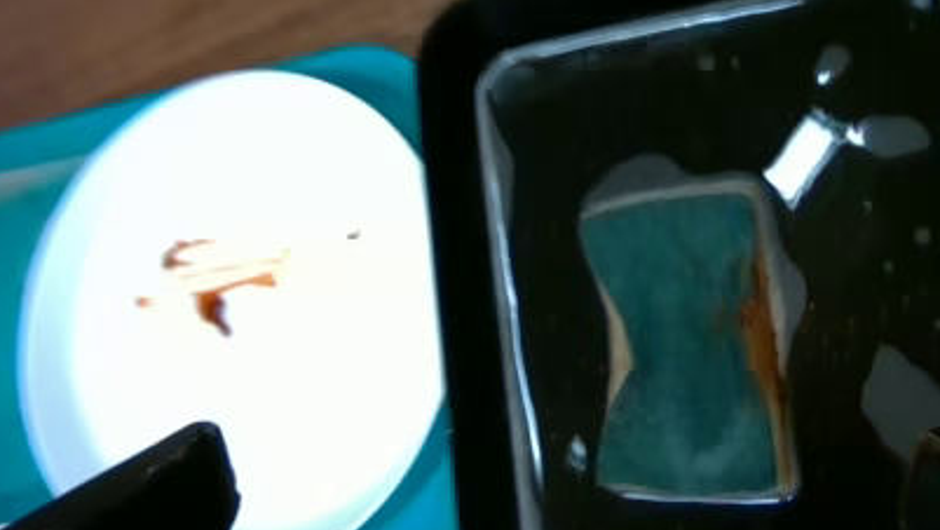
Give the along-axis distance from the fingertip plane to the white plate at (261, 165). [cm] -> 20.9 centimeters in the pointing direction.
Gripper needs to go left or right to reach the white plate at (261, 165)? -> Left, that's it.
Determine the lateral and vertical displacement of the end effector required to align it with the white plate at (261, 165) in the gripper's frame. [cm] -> It's 12.4 centimeters left and 4.7 centimeters down in the gripper's frame.
